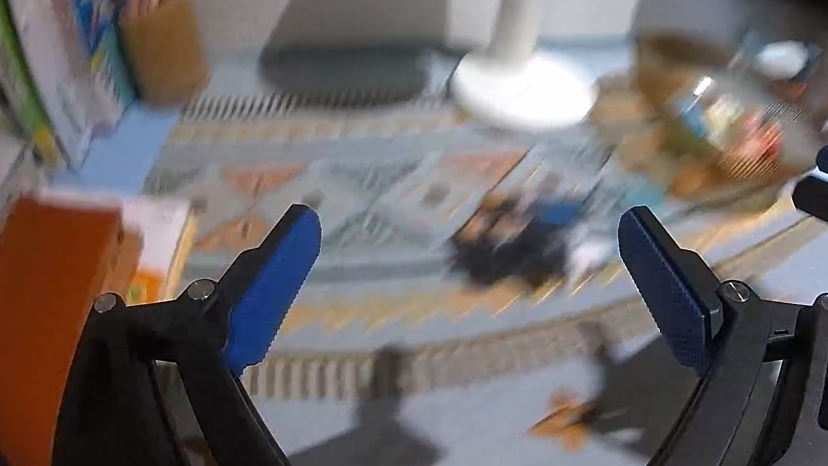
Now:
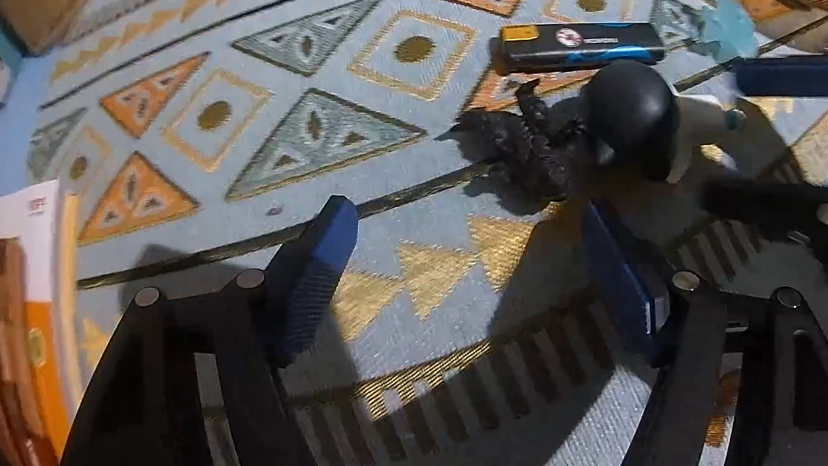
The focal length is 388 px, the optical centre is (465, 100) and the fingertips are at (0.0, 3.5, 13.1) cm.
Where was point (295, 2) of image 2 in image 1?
[368, 148]
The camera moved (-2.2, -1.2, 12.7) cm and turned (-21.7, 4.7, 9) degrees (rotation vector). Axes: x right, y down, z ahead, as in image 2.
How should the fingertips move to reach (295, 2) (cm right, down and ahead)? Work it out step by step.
Match in image 1: (368, 148)
Lens distortion: too large to triangulate
Estimated depth ≈ 19.2 cm
Right of the camera ≈ -9.3 cm
Down from the camera ≈ -5.3 cm
Offset = (right, down, depth) − fingertips = (-9.3, -5.3, 19.2) − (0.0, 3.5, 13.1) = (-9.3, -8.8, 6.1) cm
If I closed now, would that point be between the fingertips? no
